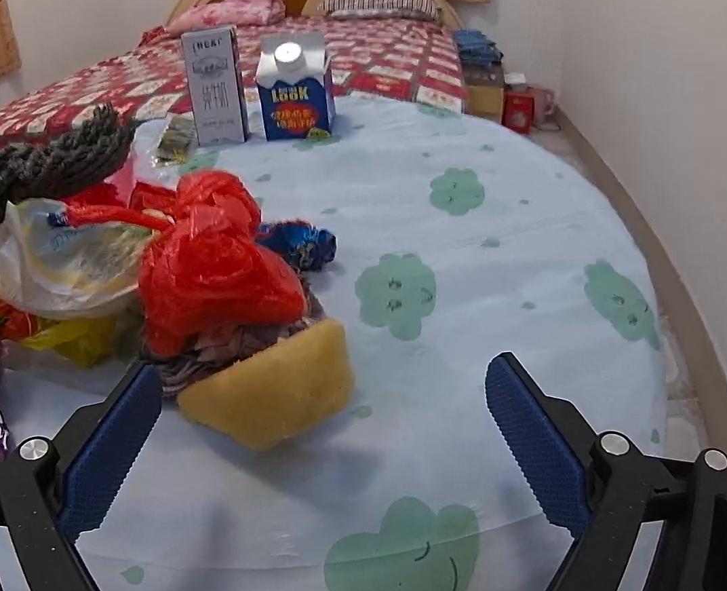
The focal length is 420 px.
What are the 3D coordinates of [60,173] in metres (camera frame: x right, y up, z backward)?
(-0.144, 0.055, -0.155)

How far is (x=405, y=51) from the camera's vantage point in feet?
3.103

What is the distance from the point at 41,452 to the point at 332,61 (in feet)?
2.877

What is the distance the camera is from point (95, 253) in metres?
0.153

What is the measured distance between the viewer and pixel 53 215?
0.142 m

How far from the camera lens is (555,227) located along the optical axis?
27.0 cm

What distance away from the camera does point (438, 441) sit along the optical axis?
0.157m

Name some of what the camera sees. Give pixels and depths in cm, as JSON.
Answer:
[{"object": "tabletop", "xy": [528, 221], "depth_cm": 27.7}, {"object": "sponge", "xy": [271, 397], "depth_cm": 12.2}]

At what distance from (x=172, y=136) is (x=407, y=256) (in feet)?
1.058

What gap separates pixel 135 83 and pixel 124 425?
963mm

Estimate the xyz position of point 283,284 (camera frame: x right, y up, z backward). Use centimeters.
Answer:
(-3.0, 0.4, -15.5)

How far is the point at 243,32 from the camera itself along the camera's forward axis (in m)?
1.587

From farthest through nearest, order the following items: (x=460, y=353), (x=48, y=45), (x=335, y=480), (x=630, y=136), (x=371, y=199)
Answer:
1. (x=48, y=45)
2. (x=630, y=136)
3. (x=371, y=199)
4. (x=460, y=353)
5. (x=335, y=480)

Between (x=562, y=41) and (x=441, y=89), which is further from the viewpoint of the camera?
(x=562, y=41)

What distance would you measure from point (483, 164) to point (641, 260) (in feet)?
0.550

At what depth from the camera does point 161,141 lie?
0.404 metres

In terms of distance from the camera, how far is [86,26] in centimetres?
201.0

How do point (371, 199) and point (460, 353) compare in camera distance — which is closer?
point (460, 353)
